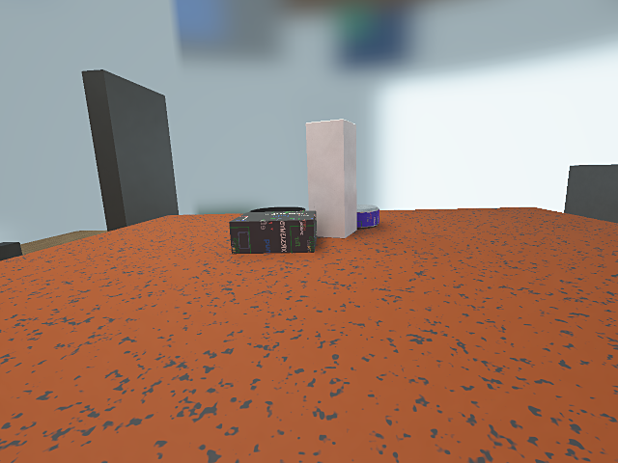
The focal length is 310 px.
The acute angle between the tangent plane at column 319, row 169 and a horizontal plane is 90 deg.
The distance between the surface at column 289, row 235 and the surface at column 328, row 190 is 11.3 centimetres.
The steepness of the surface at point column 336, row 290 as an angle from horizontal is 0 deg.
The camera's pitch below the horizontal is 11 deg.
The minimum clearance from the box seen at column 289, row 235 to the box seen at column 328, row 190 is 0.7 centimetres.
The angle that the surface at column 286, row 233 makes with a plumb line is 0 deg.
